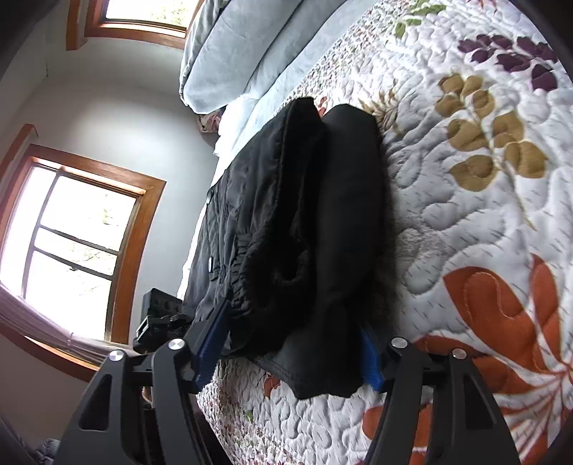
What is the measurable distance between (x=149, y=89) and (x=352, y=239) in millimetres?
2677

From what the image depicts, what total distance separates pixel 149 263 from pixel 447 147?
5.699 ft

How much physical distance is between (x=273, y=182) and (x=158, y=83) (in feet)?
8.306

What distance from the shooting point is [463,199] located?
0.080 m

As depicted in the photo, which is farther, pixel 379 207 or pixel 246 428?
pixel 246 428

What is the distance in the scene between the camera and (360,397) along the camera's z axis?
0.097 m

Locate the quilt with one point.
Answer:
(484, 233)

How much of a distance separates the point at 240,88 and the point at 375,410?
3.207 feet

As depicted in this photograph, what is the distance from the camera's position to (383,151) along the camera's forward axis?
137 mm

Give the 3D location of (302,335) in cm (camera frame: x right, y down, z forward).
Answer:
(0.8, 4.4, 9.9)

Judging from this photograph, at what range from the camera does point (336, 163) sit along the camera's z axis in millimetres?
125

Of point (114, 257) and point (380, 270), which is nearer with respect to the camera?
point (380, 270)

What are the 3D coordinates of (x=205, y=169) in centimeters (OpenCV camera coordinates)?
(-73.2, -67.0, 183.9)

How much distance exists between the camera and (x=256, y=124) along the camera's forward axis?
2.236 ft

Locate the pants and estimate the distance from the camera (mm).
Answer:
[322,229], 113 mm

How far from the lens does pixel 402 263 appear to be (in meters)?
0.107

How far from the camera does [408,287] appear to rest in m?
0.100

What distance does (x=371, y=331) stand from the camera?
3.47 inches

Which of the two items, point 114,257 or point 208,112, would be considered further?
point 114,257
